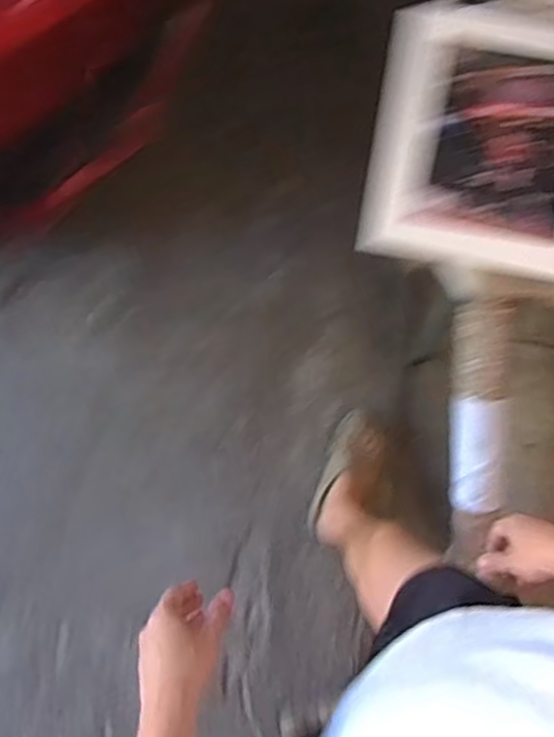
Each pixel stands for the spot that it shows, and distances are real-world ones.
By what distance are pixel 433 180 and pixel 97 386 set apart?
0.858 m

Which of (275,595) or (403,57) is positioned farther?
(275,595)

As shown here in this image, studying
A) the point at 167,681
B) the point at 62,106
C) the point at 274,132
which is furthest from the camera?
the point at 274,132

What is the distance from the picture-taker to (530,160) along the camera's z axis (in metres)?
0.781

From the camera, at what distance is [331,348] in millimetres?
1472

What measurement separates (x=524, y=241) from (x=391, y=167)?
177 mm

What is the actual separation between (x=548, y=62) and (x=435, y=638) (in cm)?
68.2

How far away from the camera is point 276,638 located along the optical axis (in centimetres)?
135.1

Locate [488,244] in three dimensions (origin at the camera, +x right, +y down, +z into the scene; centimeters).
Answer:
(24.6, -14.5, 76.9)

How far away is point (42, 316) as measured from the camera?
140.5cm

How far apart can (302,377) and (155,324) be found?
326mm

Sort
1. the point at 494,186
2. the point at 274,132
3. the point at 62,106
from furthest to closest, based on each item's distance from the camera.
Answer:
the point at 274,132
the point at 62,106
the point at 494,186

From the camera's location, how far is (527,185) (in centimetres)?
78.5

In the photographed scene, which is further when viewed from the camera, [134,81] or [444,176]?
[134,81]

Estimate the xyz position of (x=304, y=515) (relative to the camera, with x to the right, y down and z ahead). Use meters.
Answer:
(0.059, 0.294, 1.401)

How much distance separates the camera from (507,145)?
782mm

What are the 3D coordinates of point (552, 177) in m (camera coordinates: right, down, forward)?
(0.334, -0.231, 0.788)

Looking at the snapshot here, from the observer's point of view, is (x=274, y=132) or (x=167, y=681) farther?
(x=274, y=132)

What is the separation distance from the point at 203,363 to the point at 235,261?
22.9 centimetres

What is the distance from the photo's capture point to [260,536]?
139.4 cm

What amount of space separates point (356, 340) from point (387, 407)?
0.159 metres

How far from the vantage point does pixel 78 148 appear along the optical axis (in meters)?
1.345

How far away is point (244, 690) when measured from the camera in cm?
132.5
